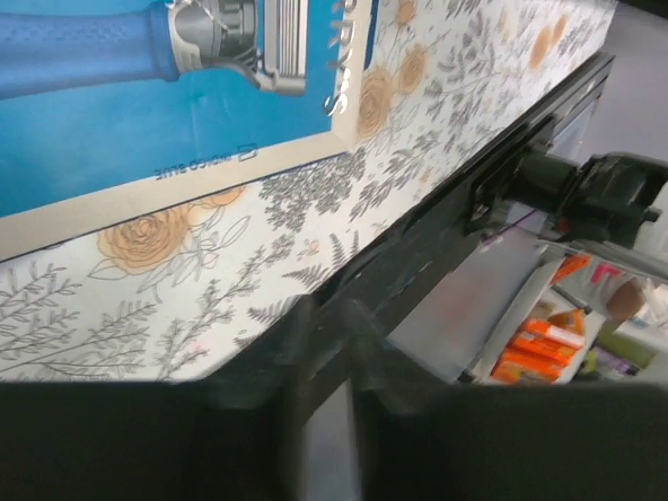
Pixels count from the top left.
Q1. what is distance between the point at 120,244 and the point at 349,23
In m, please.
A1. 0.125 metres

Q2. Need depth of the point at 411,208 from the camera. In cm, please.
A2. 36.3 centimetres

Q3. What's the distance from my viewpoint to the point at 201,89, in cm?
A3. 13.6 centimetres

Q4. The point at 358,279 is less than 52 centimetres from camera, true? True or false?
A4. true

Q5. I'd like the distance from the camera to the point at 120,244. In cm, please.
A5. 17.6 centimetres

